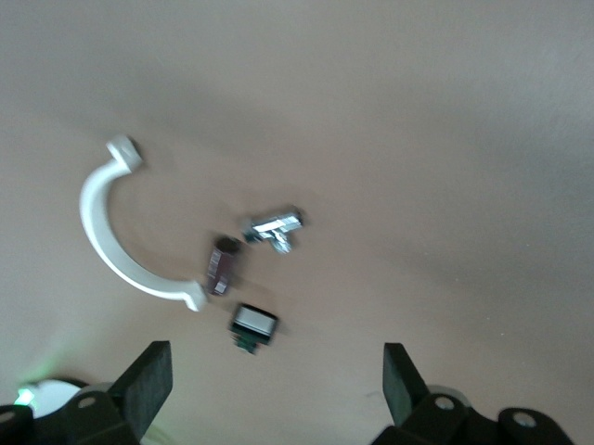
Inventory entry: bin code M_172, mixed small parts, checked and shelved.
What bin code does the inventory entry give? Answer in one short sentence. The bin code is M_172.
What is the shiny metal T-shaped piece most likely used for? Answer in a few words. Joining pipes or tubes
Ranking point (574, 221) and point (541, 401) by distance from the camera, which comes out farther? point (541, 401)
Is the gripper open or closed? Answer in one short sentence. The gripper is open.
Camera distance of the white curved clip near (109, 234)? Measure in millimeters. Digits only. 406
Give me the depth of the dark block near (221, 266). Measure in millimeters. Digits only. 373
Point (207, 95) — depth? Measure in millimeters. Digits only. 315
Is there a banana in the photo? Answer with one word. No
